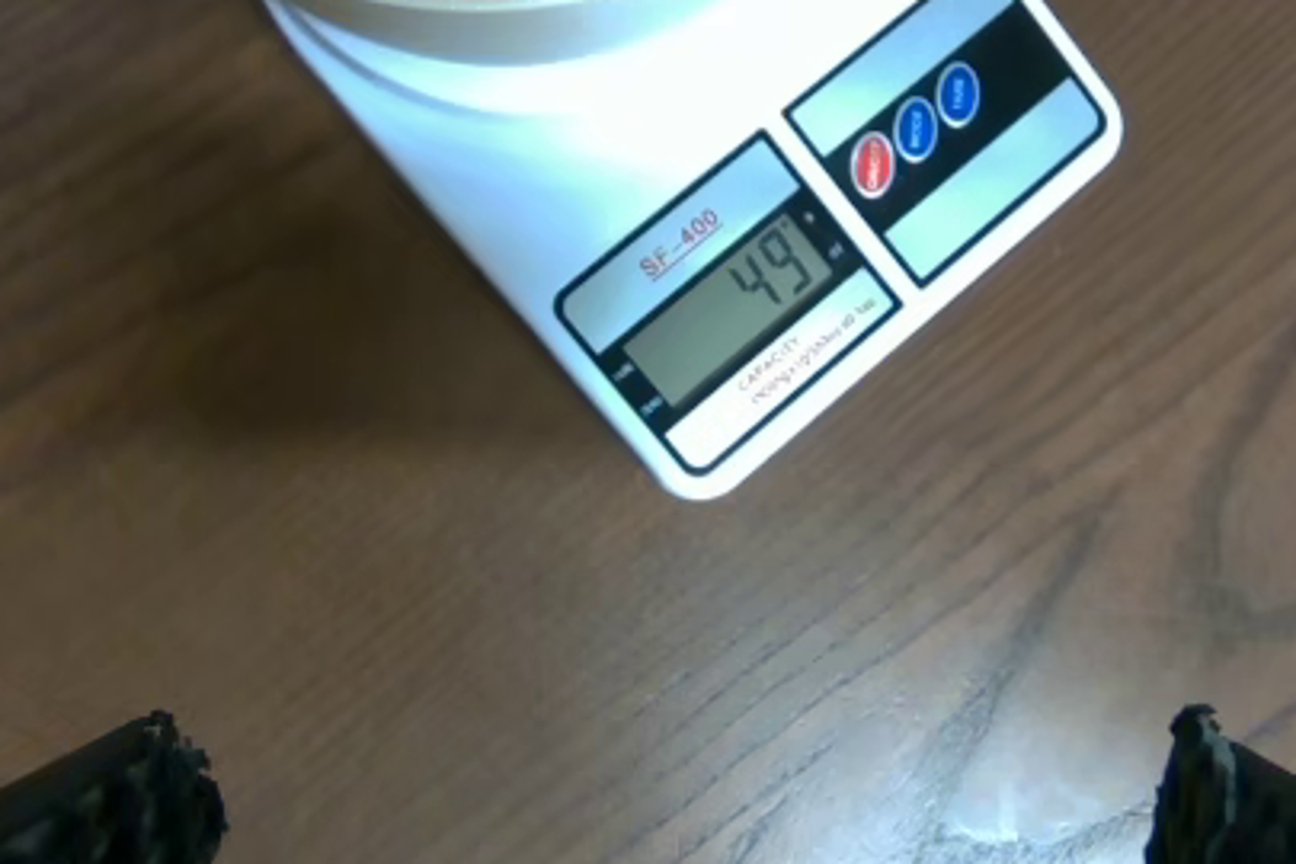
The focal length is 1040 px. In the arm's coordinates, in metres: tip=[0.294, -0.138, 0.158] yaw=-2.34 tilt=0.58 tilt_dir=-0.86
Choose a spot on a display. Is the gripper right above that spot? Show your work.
Display: pixel (737, 302)
Going straight down, the gripper lands at: (646, 643)
Error right in the image ≈ 0.020 m
Error up in the image ≈ 0.082 m
Image right, in the arm's axes = (cos(yaw), sin(yaw)) = (cos(-2.34), sin(-2.34)) = (-0.696, -0.718)
Image up, in the arm's axes = (-sin(yaw), cos(yaw)) = (0.718, -0.696)
Move = error right × image right + error up × image up = 0.020 × (-0.696, -0.718) + 0.082 × (0.718, -0.696) = (0.045, -0.071) m
Target = tip + move = (0.294, -0.138) + (0.045, -0.071) = (0.339, -0.209) m
Distance to move = √(0.045² + (-0.071)²) = 0.084 m
Lined up (within 0.02 m)? 0.084 ≥ 0.02, so no
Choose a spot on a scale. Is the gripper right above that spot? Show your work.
Scale: pixel (731, 196)
Going straight down, the gripper lands at: (646, 643)
Error right in the image ≈ 0.018 m
Error up in the image ≈ 0.108 m
Image right, in the arm's axes = (cos(yaw), sin(yaw)) = (cos(-2.34), sin(-2.34)) = (-0.696, -0.718)
Image up, in the arm's axes = (-sin(yaw), cos(yaw)) = (0.718, -0.696)
Move = error right × image right + error up × image up = 0.018 × (-0.696, -0.718) + 0.108 × (0.718, -0.696) = (0.065, -0.088) m
Target = tip + move = (0.294, -0.138) + (0.065, -0.088) = (0.359, -0.226) m
Distance to move = √(0.065² + (-0.088)²) = 0.109 m
Lined up (within 0.02 m)? 0.109 ≥ 0.02, so no
